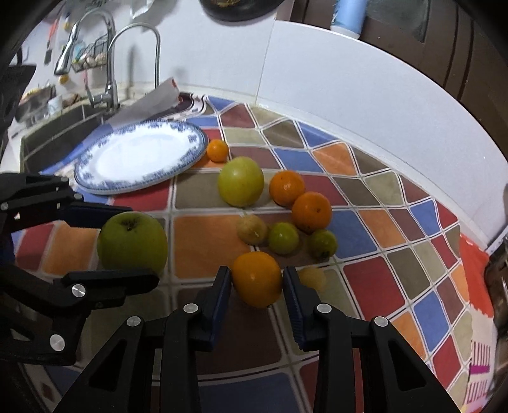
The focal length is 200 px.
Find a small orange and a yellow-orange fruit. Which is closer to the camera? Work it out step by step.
Small orange: pixel (217, 150), depth ≈ 24.9 cm
Yellow-orange fruit: pixel (257, 278), depth ≈ 11.3 cm
Compare the depths: 11.3 < 24.9
Closer to the camera: yellow-orange fruit
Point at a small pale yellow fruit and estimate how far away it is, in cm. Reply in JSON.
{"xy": [314, 278], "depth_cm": 14.3}
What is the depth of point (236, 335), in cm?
12.3
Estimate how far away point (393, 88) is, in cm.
22.7
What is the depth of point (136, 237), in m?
0.10
